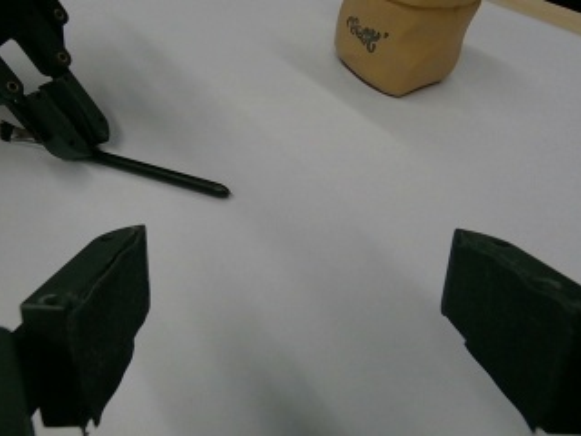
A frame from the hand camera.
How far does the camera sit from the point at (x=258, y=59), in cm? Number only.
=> 29.5
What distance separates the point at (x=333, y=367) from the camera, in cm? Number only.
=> 15.6
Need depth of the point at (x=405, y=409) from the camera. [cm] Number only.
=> 14.8
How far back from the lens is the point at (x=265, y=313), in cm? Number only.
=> 16.9
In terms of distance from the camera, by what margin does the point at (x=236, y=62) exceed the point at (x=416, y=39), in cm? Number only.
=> 5.3
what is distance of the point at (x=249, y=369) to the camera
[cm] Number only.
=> 15.4
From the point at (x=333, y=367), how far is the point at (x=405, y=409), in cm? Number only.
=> 2.9
